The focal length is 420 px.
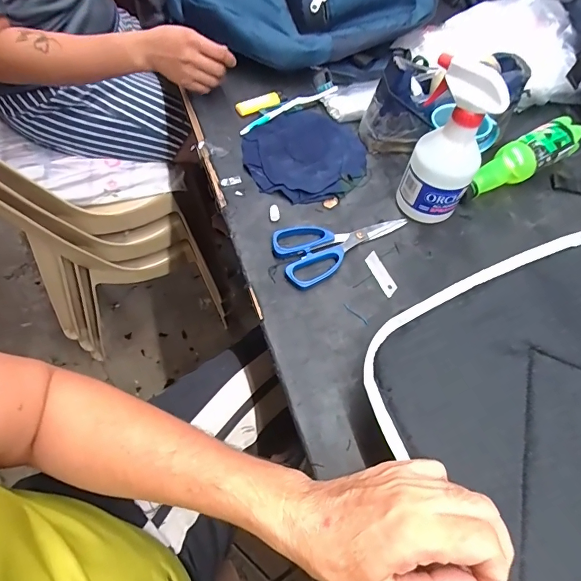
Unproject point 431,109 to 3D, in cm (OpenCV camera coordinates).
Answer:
(18.8, -24.1, 55.3)

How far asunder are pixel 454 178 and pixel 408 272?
0.121 m

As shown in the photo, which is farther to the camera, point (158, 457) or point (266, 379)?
point (266, 379)

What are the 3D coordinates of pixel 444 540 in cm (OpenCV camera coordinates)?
(9.4, 15.3, 25.4)

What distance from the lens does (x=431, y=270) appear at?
51.3cm

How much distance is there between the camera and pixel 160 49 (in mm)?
574

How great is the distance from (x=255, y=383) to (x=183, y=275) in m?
0.927

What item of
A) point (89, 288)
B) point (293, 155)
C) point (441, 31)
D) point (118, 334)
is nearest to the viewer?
point (293, 155)

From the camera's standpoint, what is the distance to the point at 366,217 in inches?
21.56

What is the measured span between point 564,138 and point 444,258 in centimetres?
25.1

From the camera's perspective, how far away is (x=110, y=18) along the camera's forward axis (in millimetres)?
752

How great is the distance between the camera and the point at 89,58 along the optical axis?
22.95 inches

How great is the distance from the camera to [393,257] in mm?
519

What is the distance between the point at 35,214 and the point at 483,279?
2.333 feet

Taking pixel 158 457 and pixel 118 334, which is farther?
pixel 118 334

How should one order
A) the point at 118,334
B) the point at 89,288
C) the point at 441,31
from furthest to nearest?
the point at 118,334, the point at 89,288, the point at 441,31

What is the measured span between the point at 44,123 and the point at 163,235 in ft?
0.947

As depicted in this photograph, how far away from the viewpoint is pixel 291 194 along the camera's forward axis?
549 millimetres

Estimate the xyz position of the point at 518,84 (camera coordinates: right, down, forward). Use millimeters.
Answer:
(304, -275, 554)

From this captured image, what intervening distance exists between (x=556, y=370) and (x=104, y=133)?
30.73 inches

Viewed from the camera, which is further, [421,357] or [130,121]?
[130,121]

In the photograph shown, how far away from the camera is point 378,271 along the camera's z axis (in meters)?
0.504

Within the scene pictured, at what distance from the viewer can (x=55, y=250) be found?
83.2 centimetres
